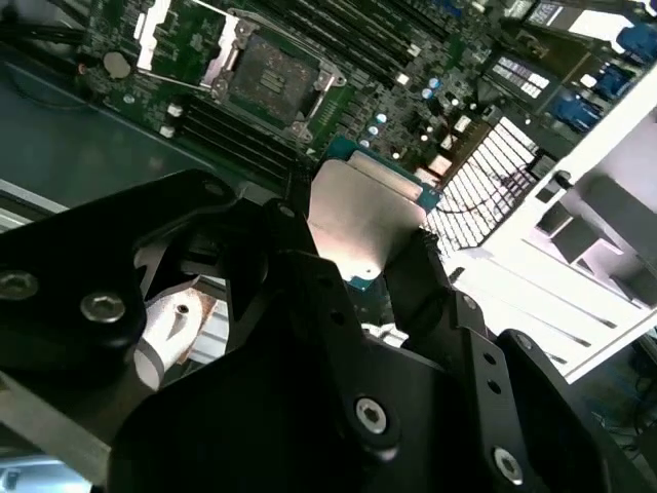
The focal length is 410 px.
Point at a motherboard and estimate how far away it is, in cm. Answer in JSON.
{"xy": [254, 82], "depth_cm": 32.9}
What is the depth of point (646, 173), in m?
0.39
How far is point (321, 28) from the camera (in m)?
0.31
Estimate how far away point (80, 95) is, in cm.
33.4
